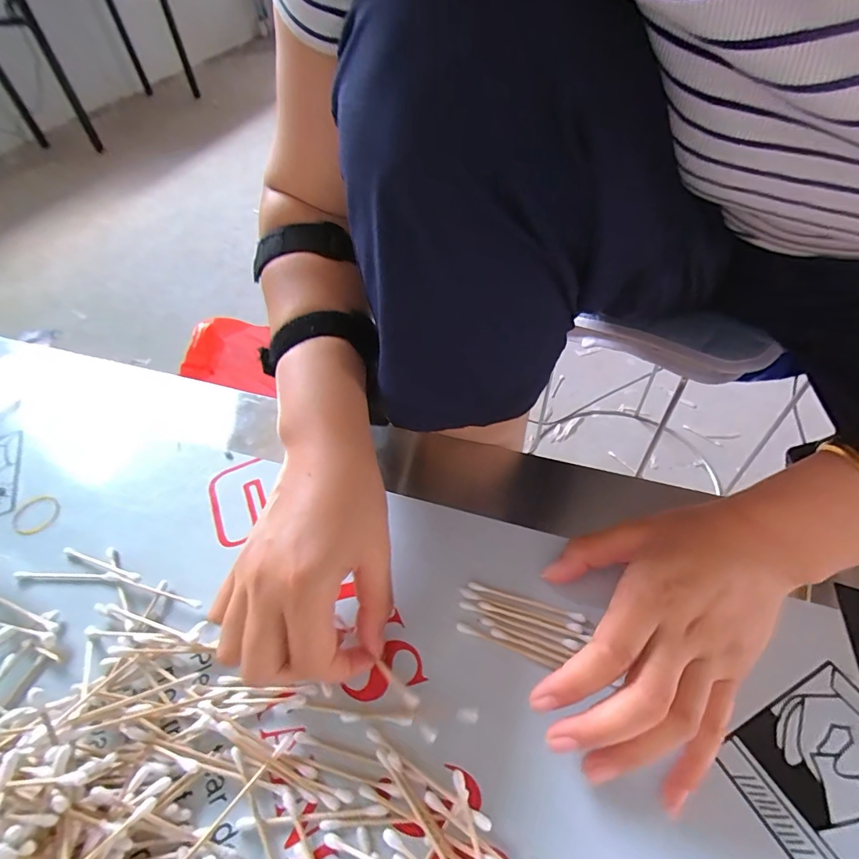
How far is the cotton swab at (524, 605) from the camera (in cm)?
27.5
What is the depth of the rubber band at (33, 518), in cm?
33.8
